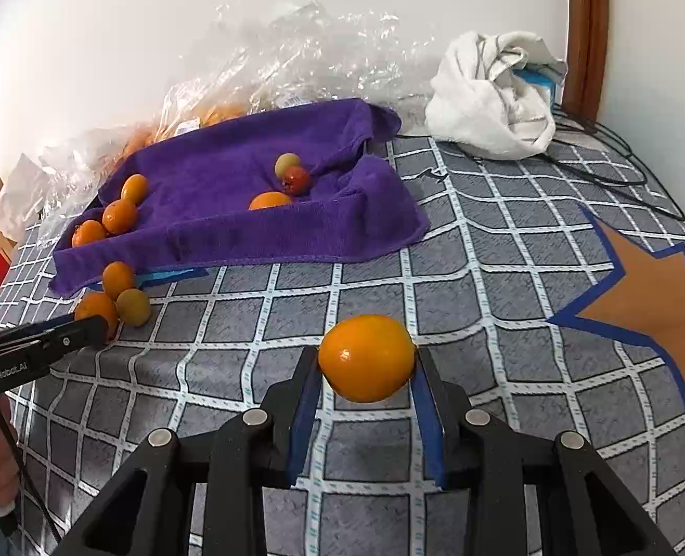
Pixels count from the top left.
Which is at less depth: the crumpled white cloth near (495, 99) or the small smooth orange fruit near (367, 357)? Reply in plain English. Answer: Of the crumpled white cloth near (495, 99) and the small smooth orange fruit near (367, 357), the one in front from the camera's view is the small smooth orange fruit.
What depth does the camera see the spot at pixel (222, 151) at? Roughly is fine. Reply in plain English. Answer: Measured from the camera, the spot at pixel (222, 151) is 0.35 meters away.
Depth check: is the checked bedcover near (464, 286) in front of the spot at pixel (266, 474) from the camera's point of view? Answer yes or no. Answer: No.
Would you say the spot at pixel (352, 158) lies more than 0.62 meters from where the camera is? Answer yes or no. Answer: No.
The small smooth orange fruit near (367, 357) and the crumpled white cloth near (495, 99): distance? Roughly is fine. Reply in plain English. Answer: In the real scene, the small smooth orange fruit near (367, 357) and the crumpled white cloth near (495, 99) are separated by 0.25 meters, point to point.
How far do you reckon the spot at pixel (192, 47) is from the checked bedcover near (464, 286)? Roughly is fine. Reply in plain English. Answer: The Euclidean distance from the spot at pixel (192, 47) to the checked bedcover near (464, 286) measures 0.52 meters.
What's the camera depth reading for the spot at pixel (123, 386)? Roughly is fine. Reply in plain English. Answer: Seen from the camera, the spot at pixel (123, 386) lies at a depth of 0.17 meters.
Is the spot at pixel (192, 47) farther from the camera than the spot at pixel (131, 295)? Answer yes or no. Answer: Yes.
